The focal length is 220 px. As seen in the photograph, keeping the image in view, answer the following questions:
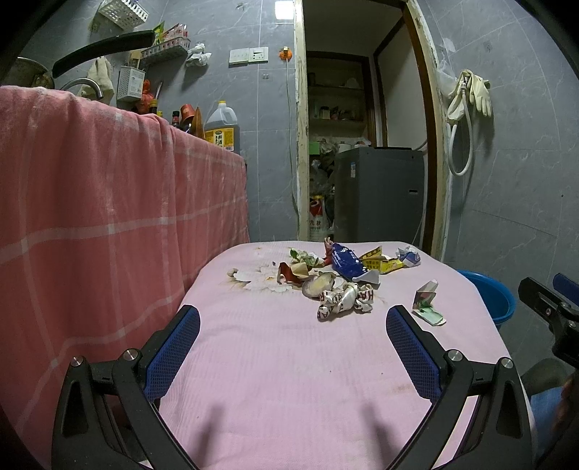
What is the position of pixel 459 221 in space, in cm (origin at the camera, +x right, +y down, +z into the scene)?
(87.5, -11.3, 90.7)

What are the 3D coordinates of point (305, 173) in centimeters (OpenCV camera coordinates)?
(5.8, -28.4, 87.3)

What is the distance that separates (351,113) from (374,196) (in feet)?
4.07

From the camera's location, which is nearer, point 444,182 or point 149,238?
point 149,238

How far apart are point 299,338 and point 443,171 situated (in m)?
1.09

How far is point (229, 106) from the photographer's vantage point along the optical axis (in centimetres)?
76.8

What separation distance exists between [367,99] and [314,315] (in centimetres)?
233.0

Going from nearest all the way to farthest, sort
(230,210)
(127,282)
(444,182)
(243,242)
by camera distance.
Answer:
(127,282), (230,210), (243,242), (444,182)

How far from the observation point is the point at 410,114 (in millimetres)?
1294

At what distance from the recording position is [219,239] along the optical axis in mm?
528

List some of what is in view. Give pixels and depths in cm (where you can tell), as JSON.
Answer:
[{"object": "blue wrapper", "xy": [347, 264], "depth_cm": 35.5}, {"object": "yellow carton", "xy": [382, 262], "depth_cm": 33.3}, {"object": "grey appliance", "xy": [376, 192], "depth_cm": 124.1}, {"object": "pink-covered table", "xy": [290, 362], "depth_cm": 17.8}, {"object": "pink checked cloth", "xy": [91, 217]}, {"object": "oil jug", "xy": [221, 127], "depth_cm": 72.4}]

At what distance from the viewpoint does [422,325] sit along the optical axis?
20.2 cm

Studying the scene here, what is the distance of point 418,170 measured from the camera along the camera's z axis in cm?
123.0

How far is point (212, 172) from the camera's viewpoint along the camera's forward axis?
43.5 cm

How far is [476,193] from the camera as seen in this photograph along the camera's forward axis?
76.9cm

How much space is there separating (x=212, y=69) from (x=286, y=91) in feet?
1.18

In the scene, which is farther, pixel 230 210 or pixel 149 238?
pixel 230 210

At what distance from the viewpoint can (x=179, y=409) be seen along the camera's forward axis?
0.12 m
